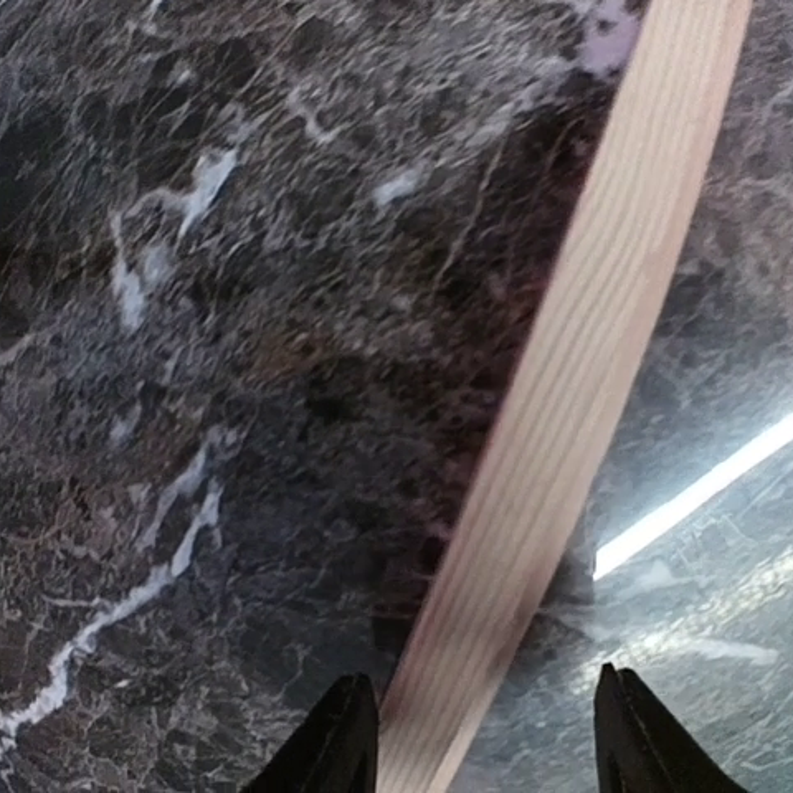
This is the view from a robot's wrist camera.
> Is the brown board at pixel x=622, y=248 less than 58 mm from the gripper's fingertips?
No
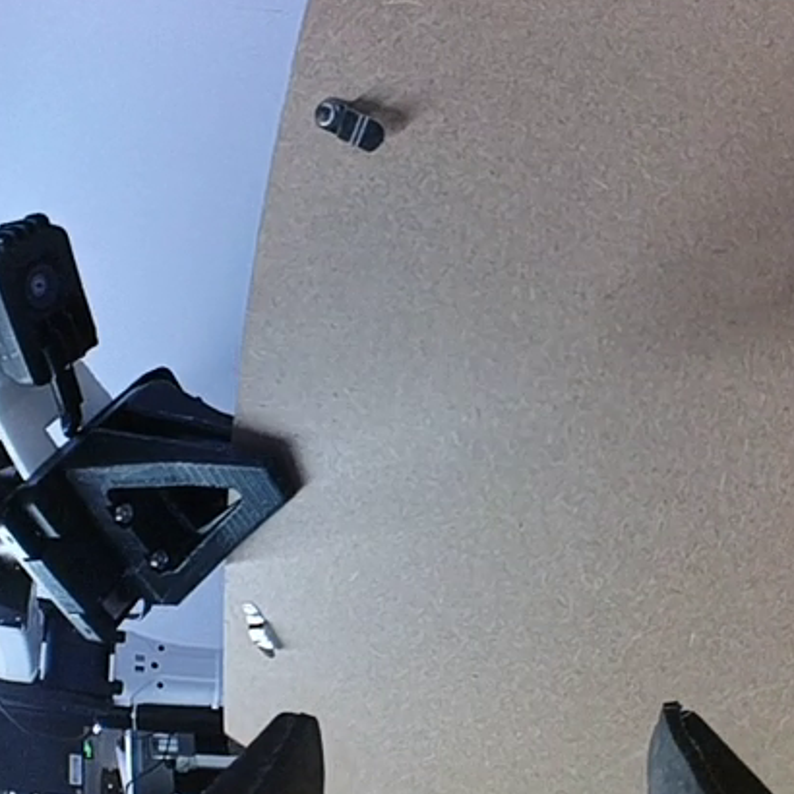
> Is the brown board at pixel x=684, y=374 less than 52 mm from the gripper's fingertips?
No
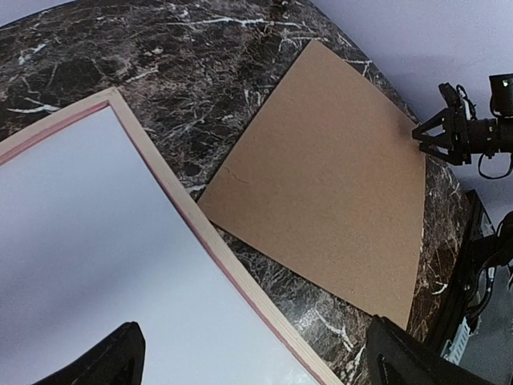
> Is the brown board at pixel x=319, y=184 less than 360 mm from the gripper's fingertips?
Yes
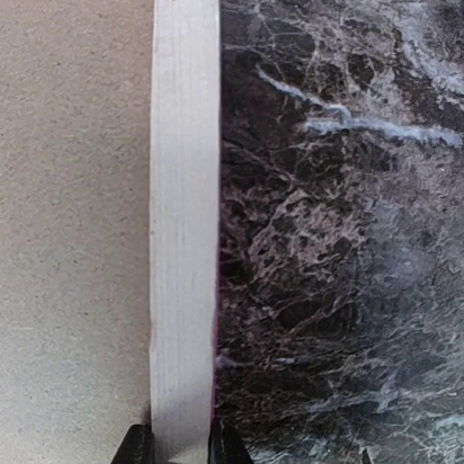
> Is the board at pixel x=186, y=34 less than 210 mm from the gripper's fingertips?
Yes
